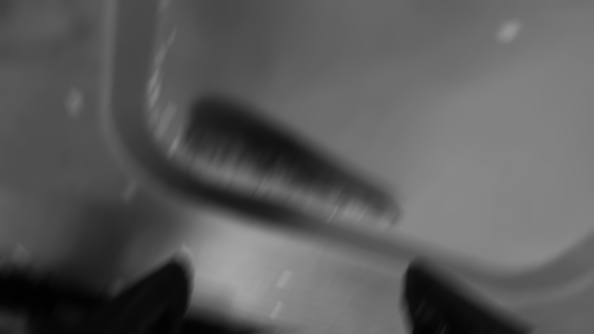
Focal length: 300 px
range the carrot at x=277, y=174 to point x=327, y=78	5.1 centimetres
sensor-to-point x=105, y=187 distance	18.1 centimetres
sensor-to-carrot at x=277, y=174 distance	14.4 centimetres
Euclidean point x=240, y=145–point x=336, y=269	12.4 centimetres
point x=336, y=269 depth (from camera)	21.4 centimetres
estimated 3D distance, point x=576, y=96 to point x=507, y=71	3.8 centimetres
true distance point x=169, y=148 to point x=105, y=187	5.5 centimetres
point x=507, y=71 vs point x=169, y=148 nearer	Point x=507, y=71
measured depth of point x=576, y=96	14.1 centimetres
